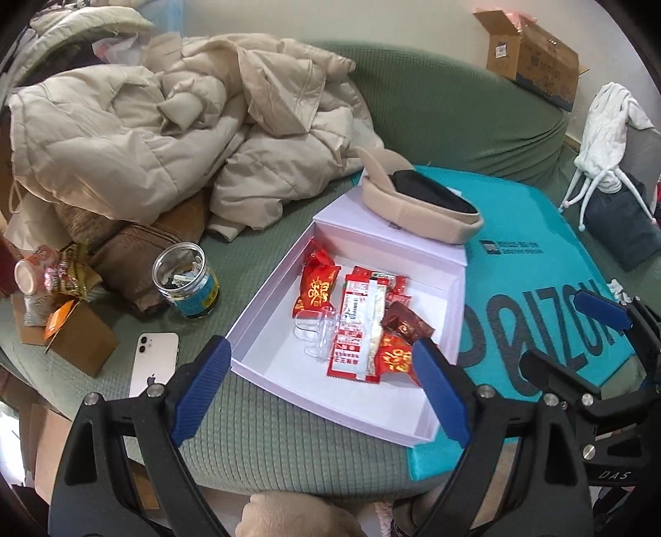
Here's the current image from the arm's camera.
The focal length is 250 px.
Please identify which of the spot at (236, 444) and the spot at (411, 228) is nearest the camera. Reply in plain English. It's the spot at (236, 444).
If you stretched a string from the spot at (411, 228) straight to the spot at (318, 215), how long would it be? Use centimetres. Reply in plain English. It comes to 13.5cm.
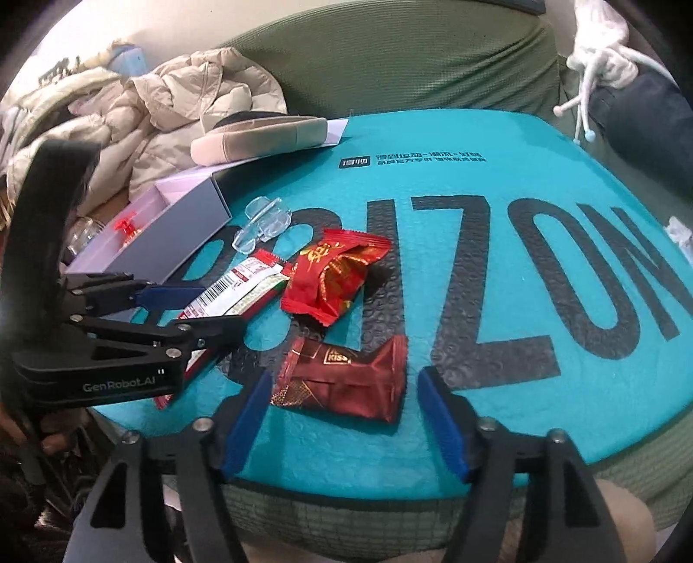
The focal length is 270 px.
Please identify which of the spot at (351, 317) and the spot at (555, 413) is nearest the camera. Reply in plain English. It's the spot at (555, 413).
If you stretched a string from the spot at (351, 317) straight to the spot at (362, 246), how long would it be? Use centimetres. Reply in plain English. It comes to 4.3cm.
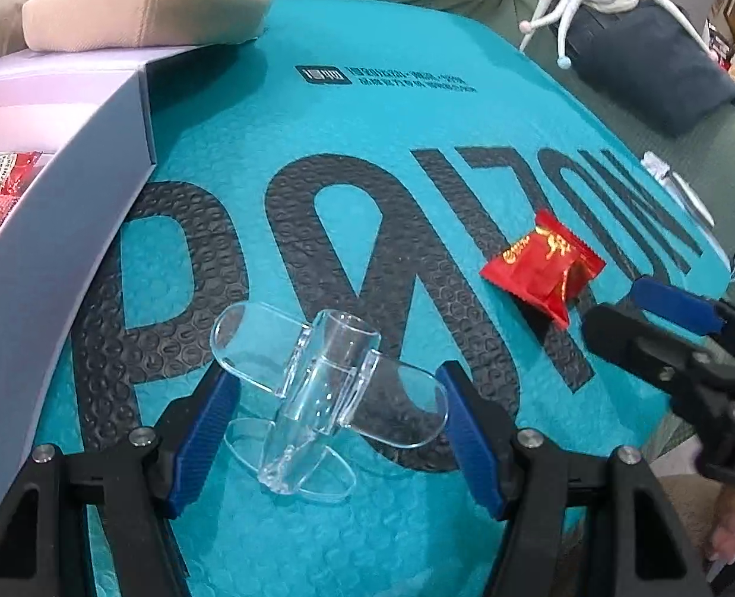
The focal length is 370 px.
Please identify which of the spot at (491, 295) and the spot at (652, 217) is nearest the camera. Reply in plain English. It's the spot at (491, 295).
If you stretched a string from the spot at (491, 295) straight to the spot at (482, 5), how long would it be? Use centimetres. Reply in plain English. It comes to 70.5cm.
